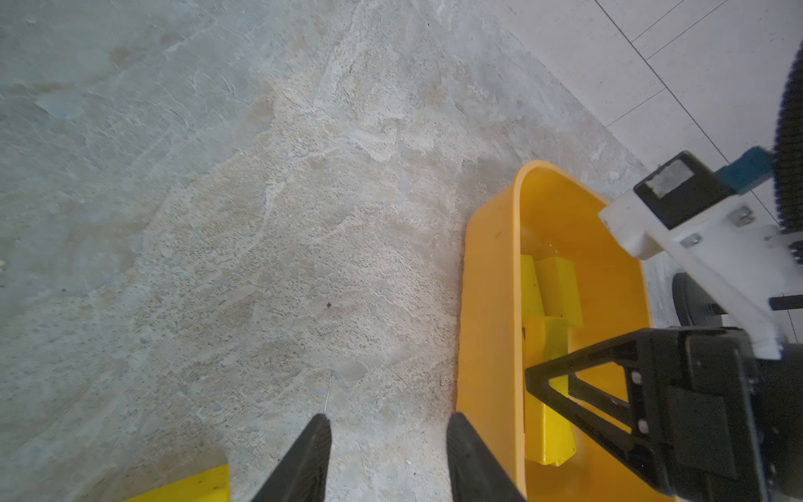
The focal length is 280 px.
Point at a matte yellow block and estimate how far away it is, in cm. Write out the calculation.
Location: (531, 291)
Edge pixels: (531, 256), (533, 316)
Size in the image = sqrt((533 - 531)^2 + (316 - 256)^2) = 60 px
Actual size: about 5.0 cm
Depth = focal length * actual size / size in the image = 280 * 5.0 / 60 = 23.3 cm
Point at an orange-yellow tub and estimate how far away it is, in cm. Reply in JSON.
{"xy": [539, 220], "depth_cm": 27.2}
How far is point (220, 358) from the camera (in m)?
0.145
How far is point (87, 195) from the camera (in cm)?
13.6
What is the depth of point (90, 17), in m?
0.154
